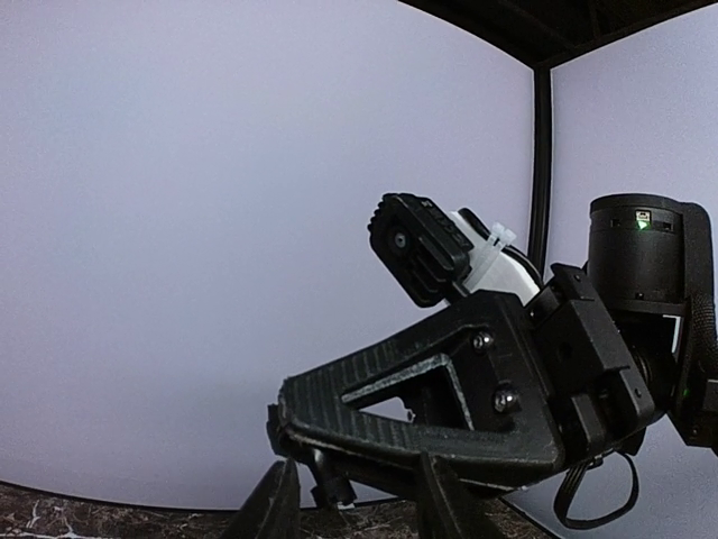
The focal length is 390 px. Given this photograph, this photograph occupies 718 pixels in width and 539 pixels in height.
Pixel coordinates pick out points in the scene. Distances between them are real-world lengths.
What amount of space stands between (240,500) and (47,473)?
33.9cm

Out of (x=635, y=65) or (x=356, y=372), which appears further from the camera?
(x=635, y=65)

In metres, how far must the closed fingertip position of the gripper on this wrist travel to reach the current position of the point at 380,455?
0.008

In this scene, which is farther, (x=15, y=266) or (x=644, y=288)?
(x=15, y=266)

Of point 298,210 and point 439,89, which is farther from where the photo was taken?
point 439,89

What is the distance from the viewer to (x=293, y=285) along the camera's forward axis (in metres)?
0.58

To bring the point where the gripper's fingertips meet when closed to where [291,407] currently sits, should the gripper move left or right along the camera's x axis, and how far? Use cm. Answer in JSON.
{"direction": "left", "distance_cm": 1.8}

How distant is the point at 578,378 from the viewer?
9.8 cm

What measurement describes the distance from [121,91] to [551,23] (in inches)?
107.21

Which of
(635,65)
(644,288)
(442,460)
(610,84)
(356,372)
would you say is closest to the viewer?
(442,460)

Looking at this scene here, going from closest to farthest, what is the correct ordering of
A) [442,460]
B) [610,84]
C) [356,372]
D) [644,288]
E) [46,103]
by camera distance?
[442,460] → [356,372] → [644,288] → [46,103] → [610,84]

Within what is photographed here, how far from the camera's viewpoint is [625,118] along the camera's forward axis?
556 millimetres

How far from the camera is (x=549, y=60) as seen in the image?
227.7cm

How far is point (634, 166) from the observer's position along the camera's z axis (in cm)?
54.2

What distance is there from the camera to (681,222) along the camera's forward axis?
5.55 inches

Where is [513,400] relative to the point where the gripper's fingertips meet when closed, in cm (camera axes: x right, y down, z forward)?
(4.5, -1.7, 0.8)

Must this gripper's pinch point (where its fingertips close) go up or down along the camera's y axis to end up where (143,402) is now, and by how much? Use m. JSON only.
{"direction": "down", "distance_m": 0.144}

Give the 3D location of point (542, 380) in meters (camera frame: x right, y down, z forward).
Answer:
(0.060, 0.034, 0.106)

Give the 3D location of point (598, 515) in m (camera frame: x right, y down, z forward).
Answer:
(0.442, 0.433, 0.486)

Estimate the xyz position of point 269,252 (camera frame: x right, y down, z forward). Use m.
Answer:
(-0.118, -0.028, 0.565)

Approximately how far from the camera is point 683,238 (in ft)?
0.46

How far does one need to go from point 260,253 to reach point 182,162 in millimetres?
180

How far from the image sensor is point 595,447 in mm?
85

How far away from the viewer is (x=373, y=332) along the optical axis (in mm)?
631

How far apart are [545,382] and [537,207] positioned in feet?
2.42

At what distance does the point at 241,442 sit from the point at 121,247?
0.35 m

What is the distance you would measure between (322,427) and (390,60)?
670 mm
